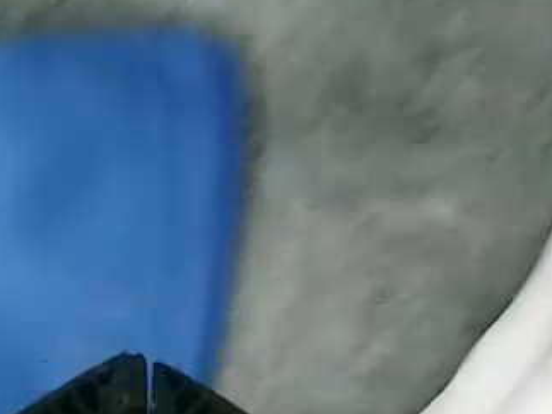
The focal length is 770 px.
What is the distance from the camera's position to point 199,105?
6.35 inches

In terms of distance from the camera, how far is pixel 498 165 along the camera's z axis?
175 mm

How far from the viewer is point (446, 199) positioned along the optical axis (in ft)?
0.58

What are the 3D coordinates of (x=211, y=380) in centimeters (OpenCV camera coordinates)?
(-1.6, 4.3, 18.7)

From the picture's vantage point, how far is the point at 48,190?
164mm

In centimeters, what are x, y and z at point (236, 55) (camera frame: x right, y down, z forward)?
(-0.8, -3.2, 16.4)

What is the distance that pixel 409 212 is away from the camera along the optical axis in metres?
0.18

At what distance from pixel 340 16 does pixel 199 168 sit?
4.3 centimetres

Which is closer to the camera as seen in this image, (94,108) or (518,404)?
(94,108)

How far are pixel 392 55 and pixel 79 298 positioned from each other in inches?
3.42

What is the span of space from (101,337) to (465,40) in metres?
0.10

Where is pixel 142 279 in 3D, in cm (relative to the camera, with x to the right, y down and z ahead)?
(-3.0, 1.7, 17.3)

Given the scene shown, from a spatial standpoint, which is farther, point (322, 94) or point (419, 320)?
point (419, 320)

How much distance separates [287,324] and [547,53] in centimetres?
8.2

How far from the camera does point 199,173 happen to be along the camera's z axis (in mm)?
166

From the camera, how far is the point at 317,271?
182 millimetres

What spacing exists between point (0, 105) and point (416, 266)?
0.10 meters

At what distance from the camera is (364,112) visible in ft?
0.56

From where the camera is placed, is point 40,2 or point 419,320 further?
point 419,320

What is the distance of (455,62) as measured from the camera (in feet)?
0.55

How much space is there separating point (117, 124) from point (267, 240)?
0.144 ft
